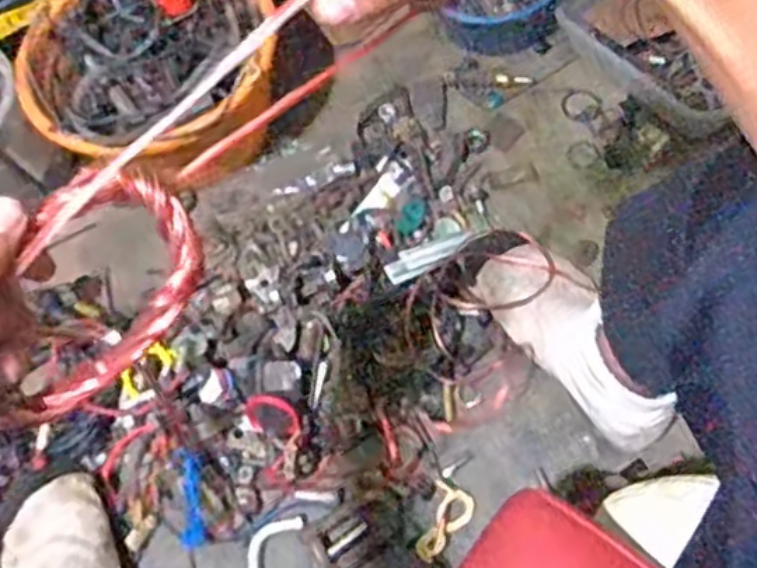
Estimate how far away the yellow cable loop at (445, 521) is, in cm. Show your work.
Edge pixels: (456, 487), (431, 563)
Real size: about 7.0 cm
Size in pixels = sqrt((456 - 431)^2 + (563 - 487)^2) = 80 px
Focal length: about 840 px
Distance = focal length * real size / size in pixels = 840 * 7.0 / 80 = 73.5 cm
